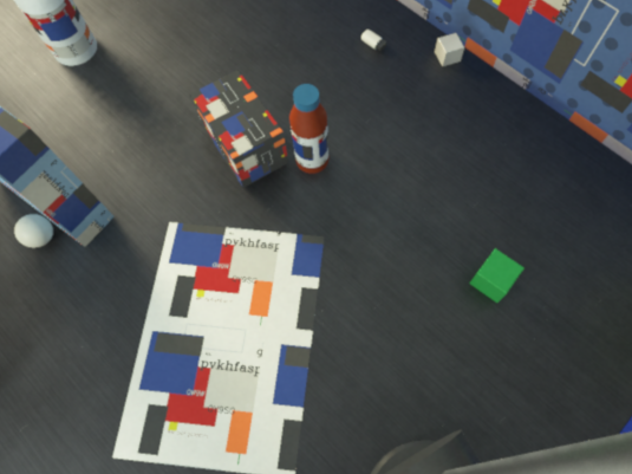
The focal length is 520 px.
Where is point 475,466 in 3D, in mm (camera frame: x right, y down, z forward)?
(110, 158, 353)

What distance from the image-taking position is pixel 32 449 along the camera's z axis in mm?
612

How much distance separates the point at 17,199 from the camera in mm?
742

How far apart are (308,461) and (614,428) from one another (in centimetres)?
35.6

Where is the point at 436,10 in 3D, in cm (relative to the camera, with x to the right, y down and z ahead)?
(19.4, -36.4, 84.7)

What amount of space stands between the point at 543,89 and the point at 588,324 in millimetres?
366

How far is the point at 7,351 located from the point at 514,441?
619 mm

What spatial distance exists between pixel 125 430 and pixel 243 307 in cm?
19.5

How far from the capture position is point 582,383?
609 millimetres

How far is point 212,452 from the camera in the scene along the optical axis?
0.60 meters

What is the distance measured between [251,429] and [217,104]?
409mm

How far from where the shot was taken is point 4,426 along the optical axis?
2.046 feet

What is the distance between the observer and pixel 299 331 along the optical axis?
65.0 cm

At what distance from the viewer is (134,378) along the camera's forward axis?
637 mm

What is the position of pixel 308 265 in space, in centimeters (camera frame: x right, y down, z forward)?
(-0.9, 3.7, 68.4)

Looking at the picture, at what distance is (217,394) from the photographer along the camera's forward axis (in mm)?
625

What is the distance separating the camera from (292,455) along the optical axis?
0.59 metres
